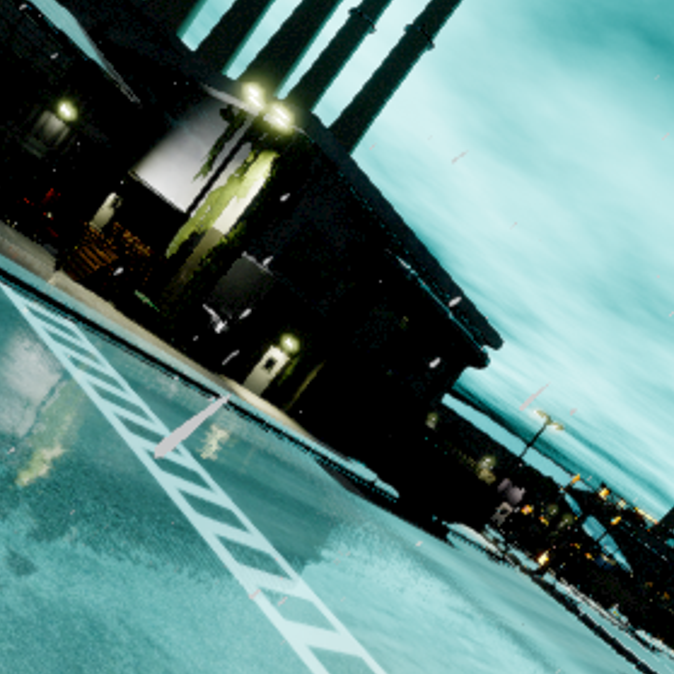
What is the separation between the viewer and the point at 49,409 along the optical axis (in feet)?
44.1

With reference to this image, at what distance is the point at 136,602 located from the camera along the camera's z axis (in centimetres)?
913

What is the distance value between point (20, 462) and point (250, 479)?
1019 centimetres

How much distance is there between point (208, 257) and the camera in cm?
3065

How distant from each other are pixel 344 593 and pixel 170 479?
183 inches

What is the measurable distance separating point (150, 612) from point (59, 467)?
10.4 ft

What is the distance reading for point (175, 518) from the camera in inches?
512

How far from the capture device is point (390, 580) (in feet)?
69.4

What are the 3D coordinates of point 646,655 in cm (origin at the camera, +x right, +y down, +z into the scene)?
(2708, 2856, 7130)

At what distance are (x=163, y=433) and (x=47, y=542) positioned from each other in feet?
29.8

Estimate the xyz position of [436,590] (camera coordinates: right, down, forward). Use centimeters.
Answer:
(303, 815, 2492)

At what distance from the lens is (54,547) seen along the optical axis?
887 centimetres

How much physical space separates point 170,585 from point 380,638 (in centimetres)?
647

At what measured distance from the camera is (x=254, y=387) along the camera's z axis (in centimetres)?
3674

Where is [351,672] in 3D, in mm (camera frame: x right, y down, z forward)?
(176, 5428, 12379)

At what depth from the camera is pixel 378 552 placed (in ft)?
78.2

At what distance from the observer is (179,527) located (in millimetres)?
12738

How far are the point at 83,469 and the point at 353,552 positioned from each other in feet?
36.1
